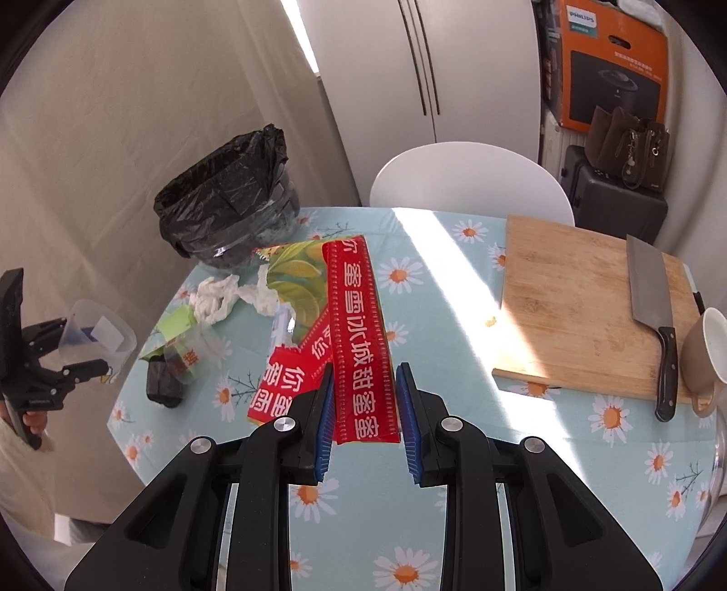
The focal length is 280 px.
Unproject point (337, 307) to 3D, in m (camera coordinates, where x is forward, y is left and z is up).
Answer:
(0.128, 0.011, -0.002)

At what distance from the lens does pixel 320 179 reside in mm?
1222

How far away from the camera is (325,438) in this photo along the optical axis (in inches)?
3.22

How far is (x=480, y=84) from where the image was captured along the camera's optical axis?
0.812 m

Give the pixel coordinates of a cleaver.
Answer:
(654,318)

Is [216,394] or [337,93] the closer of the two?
[216,394]

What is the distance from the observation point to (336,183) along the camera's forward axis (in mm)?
1390

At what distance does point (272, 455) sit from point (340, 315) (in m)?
0.073

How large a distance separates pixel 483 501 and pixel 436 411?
4.0 centimetres

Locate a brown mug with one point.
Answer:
[709, 350]

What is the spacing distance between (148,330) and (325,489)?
0.684m

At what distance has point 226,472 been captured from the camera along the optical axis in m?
0.064

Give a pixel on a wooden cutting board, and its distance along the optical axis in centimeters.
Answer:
(568,308), 26.0 centimeters

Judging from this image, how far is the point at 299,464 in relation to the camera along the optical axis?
66 mm

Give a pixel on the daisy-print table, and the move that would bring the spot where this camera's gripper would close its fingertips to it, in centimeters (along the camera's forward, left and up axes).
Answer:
[454,290], offset (20.8, -11.4, 5.1)

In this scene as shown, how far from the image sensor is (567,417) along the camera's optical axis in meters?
0.210

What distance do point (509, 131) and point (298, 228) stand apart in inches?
42.07

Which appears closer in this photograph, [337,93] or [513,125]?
[513,125]

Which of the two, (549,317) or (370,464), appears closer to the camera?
(370,464)

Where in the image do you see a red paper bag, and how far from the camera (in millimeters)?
[361, 345], 119 millimeters

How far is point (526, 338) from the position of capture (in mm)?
258

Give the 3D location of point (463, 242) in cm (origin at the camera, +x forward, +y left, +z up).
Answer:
(38.2, -14.6, 8.8)
